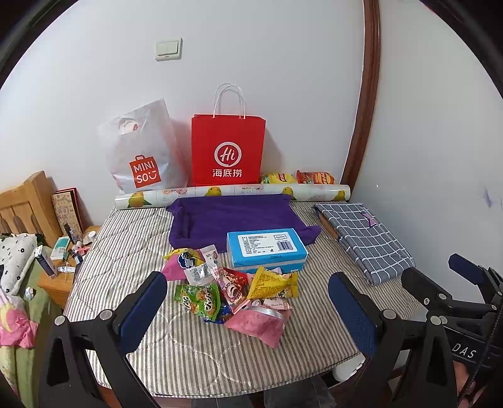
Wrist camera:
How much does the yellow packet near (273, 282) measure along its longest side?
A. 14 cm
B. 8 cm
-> B
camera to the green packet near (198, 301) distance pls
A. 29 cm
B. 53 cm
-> A
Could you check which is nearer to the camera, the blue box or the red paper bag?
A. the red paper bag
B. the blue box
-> B
